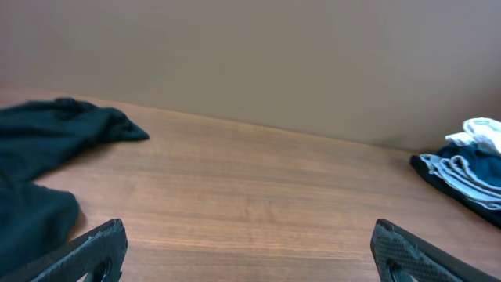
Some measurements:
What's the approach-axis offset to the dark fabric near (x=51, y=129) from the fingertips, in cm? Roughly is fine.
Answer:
~26 cm
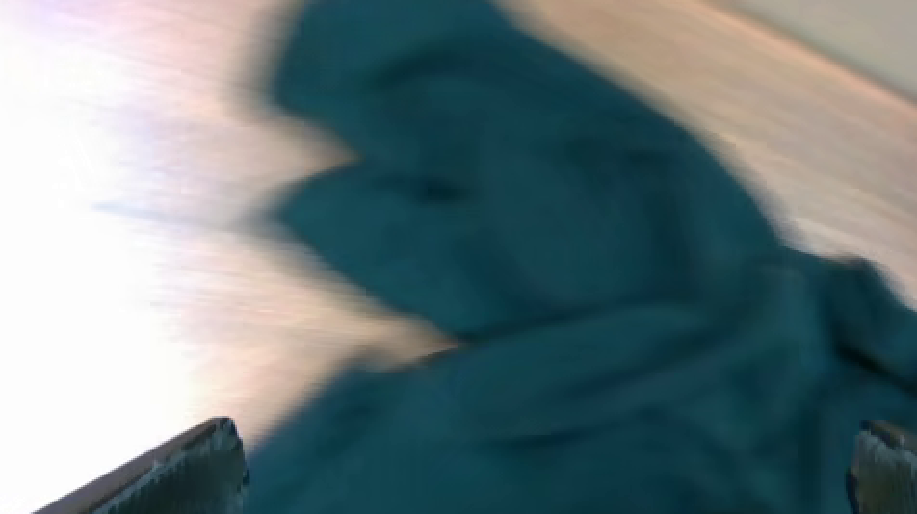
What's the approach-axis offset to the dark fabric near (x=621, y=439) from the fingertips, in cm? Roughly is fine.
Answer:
~16 cm
